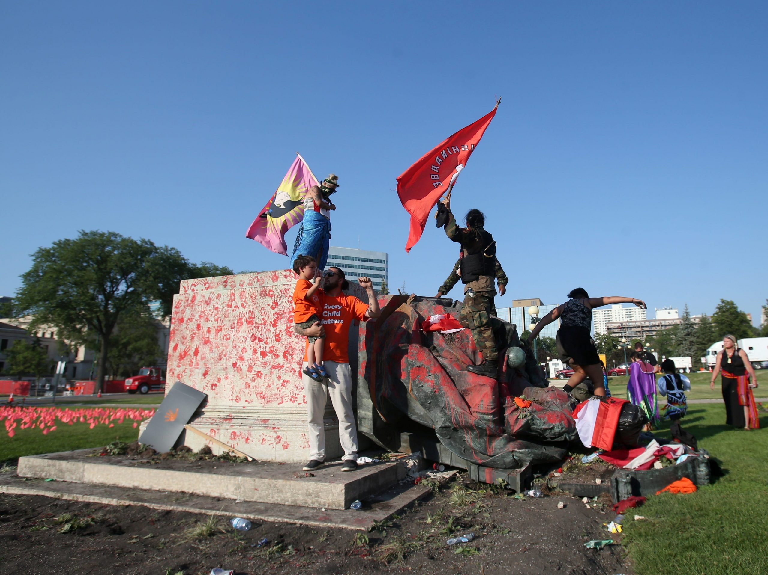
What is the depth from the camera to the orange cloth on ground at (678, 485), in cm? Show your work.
Edges: (656, 492), (696, 490)
Physical size parallel to the image plane ≈ 33.5 cm
Apparent size = √((696 − 656)² + (492 − 490)²) = 40 px
Focal length ≈ 480 px
Distance from the camera = focal length × physical size / apparent size = 480 × 33.5 / 40 = 402.0 cm
